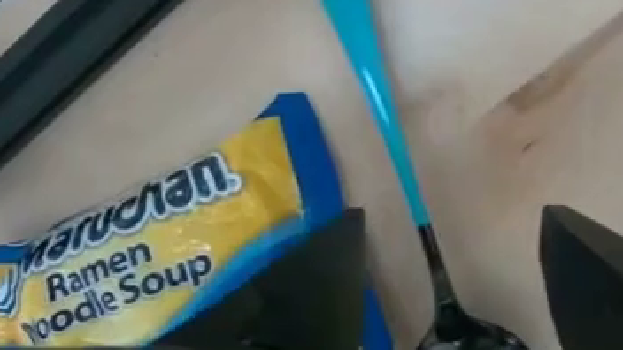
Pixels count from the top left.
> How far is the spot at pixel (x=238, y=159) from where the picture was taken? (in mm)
184 mm or so.
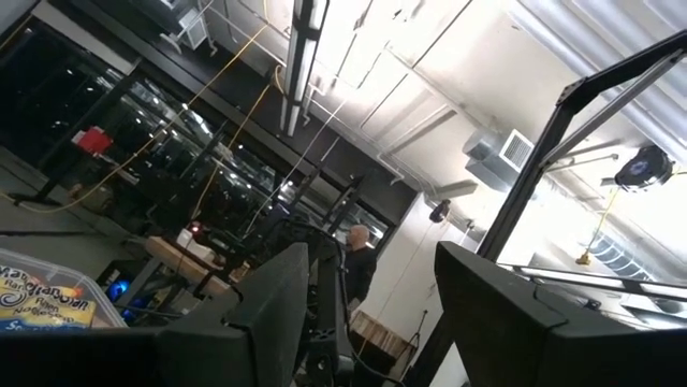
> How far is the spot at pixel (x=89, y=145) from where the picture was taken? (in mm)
4135 mm or so.
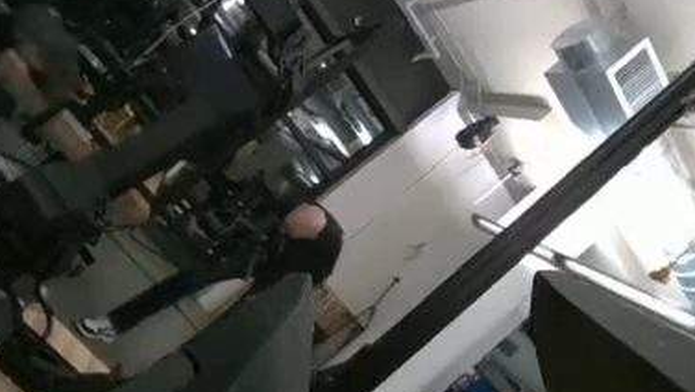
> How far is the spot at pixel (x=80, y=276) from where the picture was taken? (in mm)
3264 mm or so.
